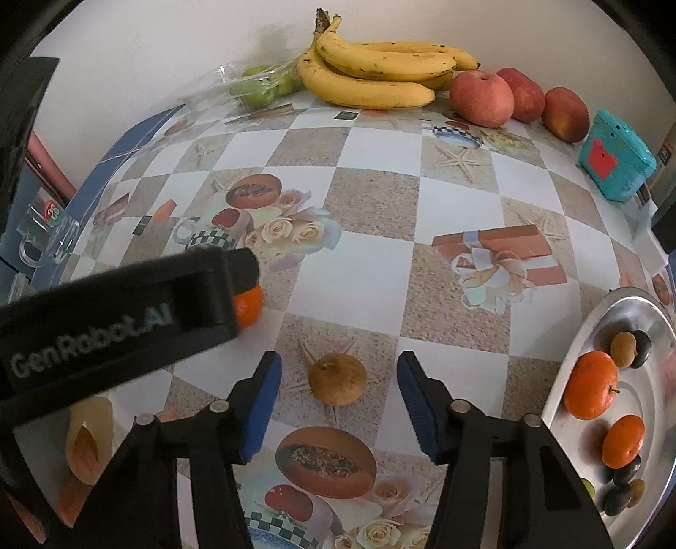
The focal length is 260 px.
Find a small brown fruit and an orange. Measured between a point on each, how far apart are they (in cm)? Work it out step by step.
Small brown fruit: at (336, 378), depth ~ 10.9 cm
Orange: at (247, 303), depth ~ 13.1 cm
Offset in the image plane ~ 5.7 cm
Depth offset = 13.1 - 10.9 = 2.2 cm
Straight-line distance = sqrt(offset in the image plane**2 + depth offset**2) = sqrt(5.7**2 + 2.2**2) = 6.1 cm
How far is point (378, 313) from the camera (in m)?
0.142
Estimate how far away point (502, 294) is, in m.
0.134
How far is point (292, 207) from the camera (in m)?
0.182
